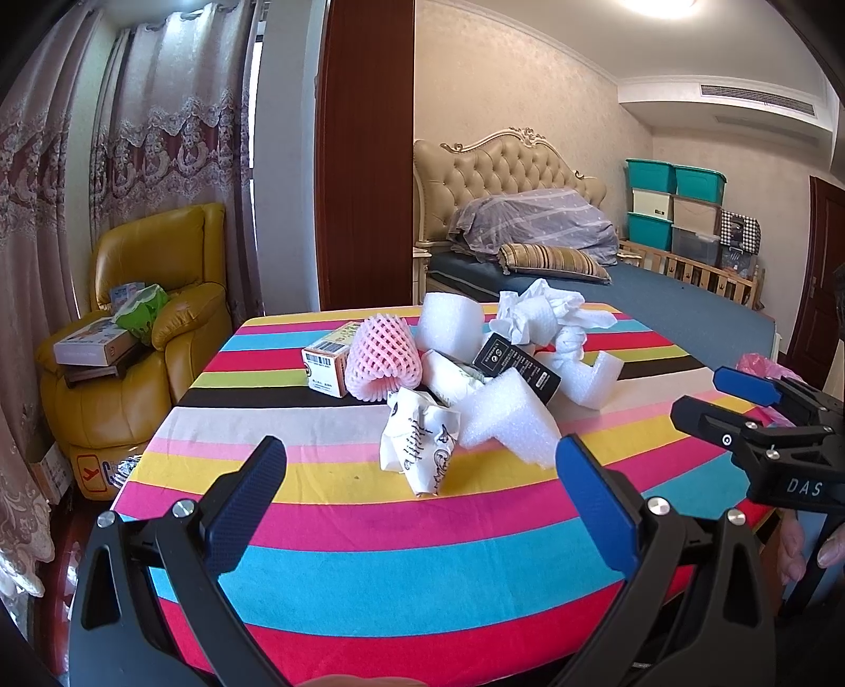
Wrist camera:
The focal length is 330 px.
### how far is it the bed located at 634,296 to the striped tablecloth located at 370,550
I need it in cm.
152.8 centimeters.

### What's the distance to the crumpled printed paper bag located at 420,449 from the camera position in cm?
23.0 centimeters.

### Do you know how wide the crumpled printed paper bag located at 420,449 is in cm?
5.6 centimeters.

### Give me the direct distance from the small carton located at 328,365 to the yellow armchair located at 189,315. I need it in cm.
88.8 centimeters.

